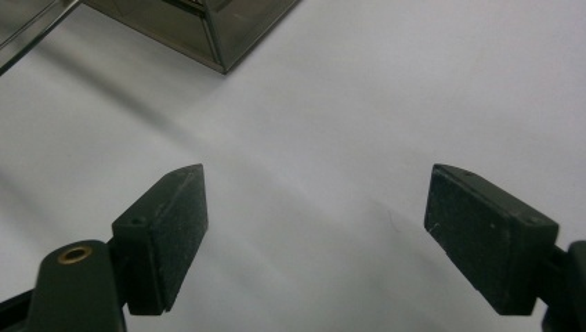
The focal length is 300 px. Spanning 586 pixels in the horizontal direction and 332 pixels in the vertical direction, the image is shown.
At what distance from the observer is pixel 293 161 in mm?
136

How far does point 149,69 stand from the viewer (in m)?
0.164

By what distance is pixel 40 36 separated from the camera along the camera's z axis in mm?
81

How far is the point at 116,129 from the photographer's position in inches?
5.81

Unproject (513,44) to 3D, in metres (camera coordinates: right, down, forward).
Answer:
(0.120, -0.066, 0.162)

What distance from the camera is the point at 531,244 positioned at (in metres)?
0.062

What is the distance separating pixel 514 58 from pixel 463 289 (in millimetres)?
125

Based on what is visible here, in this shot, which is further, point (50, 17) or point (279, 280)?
point (279, 280)

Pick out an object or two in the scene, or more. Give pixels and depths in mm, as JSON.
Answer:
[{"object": "box", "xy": [209, 31], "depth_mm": 136}]

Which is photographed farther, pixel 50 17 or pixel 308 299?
pixel 308 299

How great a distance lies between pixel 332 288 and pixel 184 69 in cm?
13.3

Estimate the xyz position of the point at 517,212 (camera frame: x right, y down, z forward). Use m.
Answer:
(0.049, 0.010, 0.065)

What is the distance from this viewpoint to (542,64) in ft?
0.509

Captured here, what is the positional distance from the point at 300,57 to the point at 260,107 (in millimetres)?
39

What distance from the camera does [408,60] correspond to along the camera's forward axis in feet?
0.524

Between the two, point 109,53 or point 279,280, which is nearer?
point 279,280

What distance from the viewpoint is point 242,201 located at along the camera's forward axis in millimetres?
128

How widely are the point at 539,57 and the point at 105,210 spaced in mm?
226
